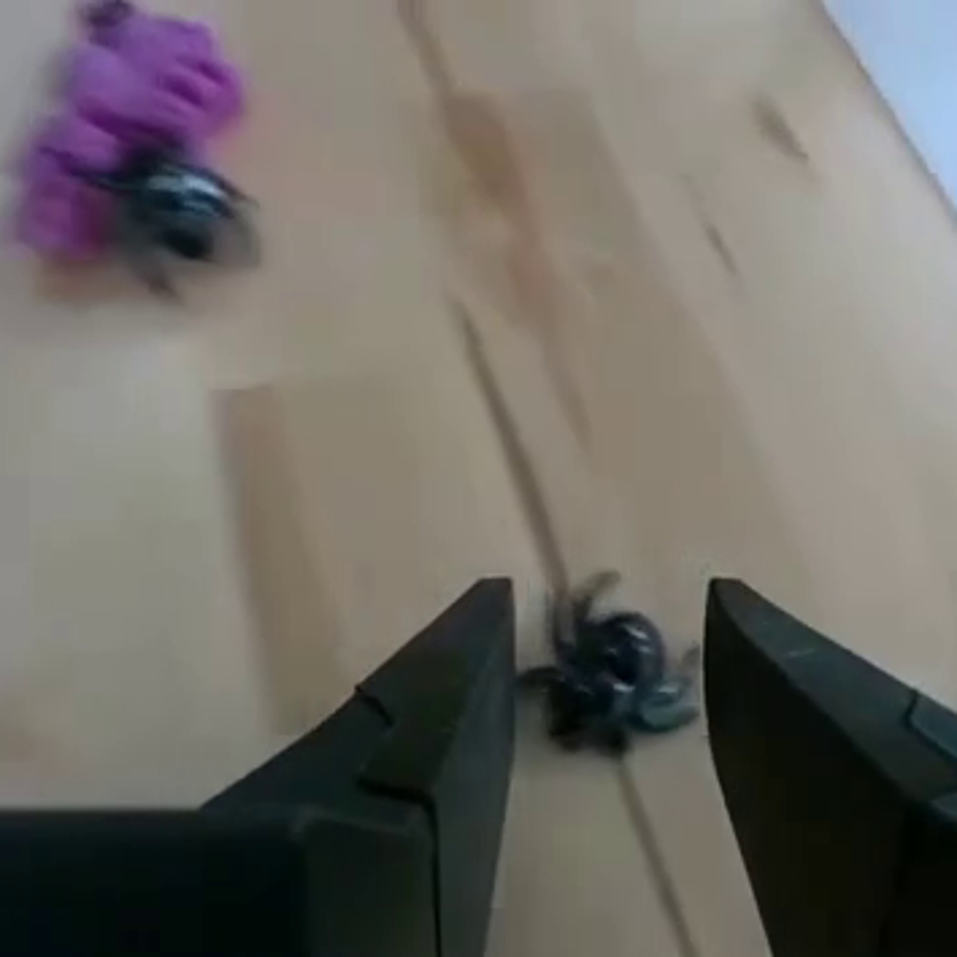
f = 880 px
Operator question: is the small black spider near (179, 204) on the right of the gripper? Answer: nope
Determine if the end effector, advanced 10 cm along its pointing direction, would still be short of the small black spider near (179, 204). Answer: nope
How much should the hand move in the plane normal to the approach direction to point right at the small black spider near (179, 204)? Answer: 7.1 cm left, then 4.9 cm up
